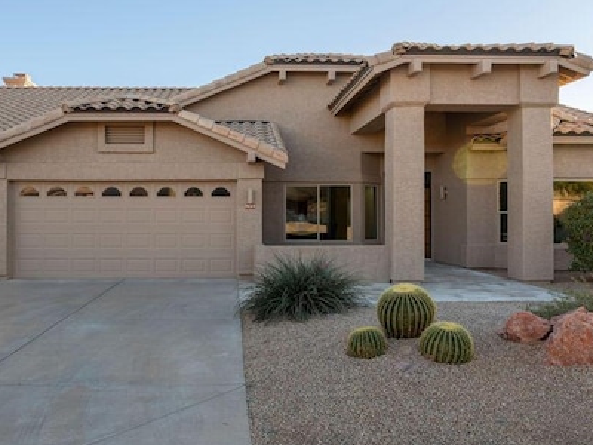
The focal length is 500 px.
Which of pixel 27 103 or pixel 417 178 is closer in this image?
pixel 417 178

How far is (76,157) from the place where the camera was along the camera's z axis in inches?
477

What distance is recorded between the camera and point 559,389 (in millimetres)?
5241

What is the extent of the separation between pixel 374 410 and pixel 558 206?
38.3 feet

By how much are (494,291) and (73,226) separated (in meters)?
9.89

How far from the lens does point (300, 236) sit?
1526 centimetres

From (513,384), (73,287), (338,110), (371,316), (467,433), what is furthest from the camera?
(338,110)

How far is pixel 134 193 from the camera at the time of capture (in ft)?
41.0

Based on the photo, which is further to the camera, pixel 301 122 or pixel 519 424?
pixel 301 122

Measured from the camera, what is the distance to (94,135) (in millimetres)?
12205

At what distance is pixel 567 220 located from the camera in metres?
12.1

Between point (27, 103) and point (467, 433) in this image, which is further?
point (27, 103)

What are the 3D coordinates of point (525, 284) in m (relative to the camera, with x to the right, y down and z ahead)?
(5.04, 1.36, 11.89)

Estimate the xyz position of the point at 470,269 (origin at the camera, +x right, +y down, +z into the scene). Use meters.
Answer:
(4.73, 1.28, 14.53)

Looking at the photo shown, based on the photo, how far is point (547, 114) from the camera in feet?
40.0

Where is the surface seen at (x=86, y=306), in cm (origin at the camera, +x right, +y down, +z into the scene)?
(-391, 156, 891)

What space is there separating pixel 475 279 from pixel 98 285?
8864 millimetres

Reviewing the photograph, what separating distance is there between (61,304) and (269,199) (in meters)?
7.41

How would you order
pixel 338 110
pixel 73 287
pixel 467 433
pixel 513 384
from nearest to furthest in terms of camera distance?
pixel 467 433 < pixel 513 384 < pixel 73 287 < pixel 338 110

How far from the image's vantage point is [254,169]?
12518mm

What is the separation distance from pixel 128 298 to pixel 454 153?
33.9 ft

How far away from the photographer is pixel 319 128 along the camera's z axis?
15586 mm

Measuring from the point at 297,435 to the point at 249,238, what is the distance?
27.4ft
